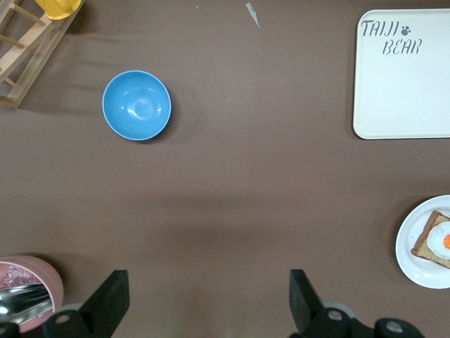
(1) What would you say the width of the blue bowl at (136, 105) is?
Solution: 13.3 centimeters
